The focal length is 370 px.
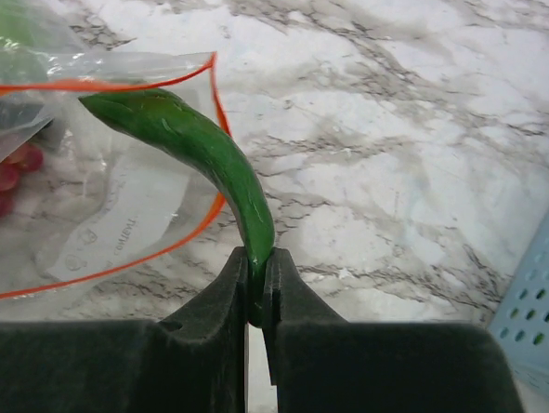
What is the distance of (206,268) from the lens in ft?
0.827

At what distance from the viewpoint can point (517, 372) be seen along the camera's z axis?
0.222 metres

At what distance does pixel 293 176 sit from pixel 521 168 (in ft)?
0.592

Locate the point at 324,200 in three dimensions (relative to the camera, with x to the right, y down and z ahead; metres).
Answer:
(0.037, -0.004, 0.267)

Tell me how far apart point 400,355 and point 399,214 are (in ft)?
0.820

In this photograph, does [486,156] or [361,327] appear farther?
[486,156]

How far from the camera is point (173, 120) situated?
0.146 m

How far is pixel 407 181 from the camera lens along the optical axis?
0.274 metres

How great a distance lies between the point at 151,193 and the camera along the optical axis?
0.852 feet

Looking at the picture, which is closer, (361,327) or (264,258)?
(361,327)

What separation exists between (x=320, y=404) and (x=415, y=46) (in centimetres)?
32.7

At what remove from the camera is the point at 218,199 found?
0.859 ft

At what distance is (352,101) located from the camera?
28.4cm

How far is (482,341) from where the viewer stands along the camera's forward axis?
3.3cm

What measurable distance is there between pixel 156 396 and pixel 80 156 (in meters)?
0.270

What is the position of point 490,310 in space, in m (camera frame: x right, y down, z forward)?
(0.155, 0.074, 0.257)

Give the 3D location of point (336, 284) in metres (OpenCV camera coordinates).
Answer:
(0.043, 0.054, 0.255)

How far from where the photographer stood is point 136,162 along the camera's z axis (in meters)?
0.264

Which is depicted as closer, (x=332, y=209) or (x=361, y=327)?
(x=361, y=327)

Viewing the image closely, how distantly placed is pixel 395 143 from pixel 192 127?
184 millimetres

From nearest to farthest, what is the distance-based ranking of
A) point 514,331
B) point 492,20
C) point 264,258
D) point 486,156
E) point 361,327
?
point 361,327
point 264,258
point 514,331
point 486,156
point 492,20

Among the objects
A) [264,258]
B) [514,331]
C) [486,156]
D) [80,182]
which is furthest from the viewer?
[486,156]

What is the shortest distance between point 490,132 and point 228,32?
0.223 metres
